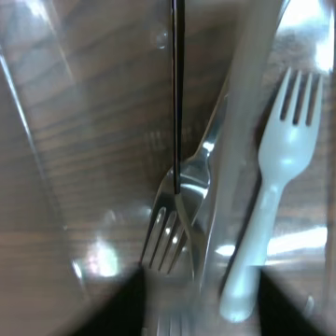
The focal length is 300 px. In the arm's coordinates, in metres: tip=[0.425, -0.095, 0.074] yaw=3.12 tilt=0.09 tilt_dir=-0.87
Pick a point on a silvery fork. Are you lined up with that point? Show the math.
Silvery fork: pixel (182, 201)
Spot straight below the gripper: (210, 176)
Gap right in the picture ≈ -0.016 m
Gap up in the picture ≈ -0.016 m
Picture right, in the arm's axes = (cos(yaw), sin(yaw)) = (cos(3.12), sin(3.12)) = (-1.000, 0.022)
Picture up, in the arm's axes = (-sin(yaw), cos(yaw)) = (-0.022, -1.000)
Move = gap right × picture right + gap up × picture up = -0.016 × (-1.000, 0.022) + (-0.016) × (-0.022, -1.000) = (0.016, 0.016) m
Goal = tip + move = (0.425, -0.095) + (0.016, 0.016) = (0.441, -0.079) m
Length of the move = √(0.016² + 0.016²) = 0.023 m
Lined up (within 0.02 m)? 0.023 ≥ 0.02, so no
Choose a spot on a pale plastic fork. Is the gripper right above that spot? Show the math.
Pale plastic fork: pixel (276, 178)
Spot straight below the gripper: (210, 176)
Gap right in the picture ≈ 0.035 m
Gap up in the picture ≈ 0.004 m
Picture right, in the arm's axes = (cos(yaw), sin(yaw)) = (cos(3.12), sin(3.12)) = (-1.000, 0.022)
Picture up, in the arm's axes = (-sin(yaw), cos(yaw)) = (-0.022, -1.000)
Move = gap right × picture right + gap up × picture up = 0.035 × (-1.000, 0.022) + 0.004 × (-0.022, -1.000) = (-0.035, -0.003) m
Goal = tip + move = (0.425, -0.095) + (-0.035, -0.003) = (0.390, -0.098) m
Length of the move = √((-0.035)² + (-0.003)²) = 0.035 m
Lined up (within 0.02 m)? 0.035 ≥ 0.02, so no
